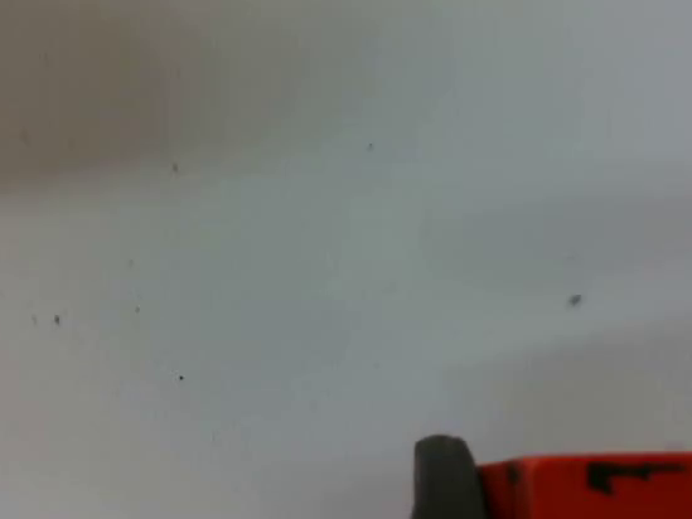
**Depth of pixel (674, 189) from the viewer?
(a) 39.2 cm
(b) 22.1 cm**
b

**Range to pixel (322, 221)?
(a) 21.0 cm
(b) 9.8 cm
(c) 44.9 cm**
a

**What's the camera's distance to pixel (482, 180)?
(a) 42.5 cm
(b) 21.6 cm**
b

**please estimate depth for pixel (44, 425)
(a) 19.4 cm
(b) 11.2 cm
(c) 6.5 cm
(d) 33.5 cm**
a

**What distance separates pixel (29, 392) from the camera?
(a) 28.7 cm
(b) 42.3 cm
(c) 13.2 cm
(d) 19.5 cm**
d

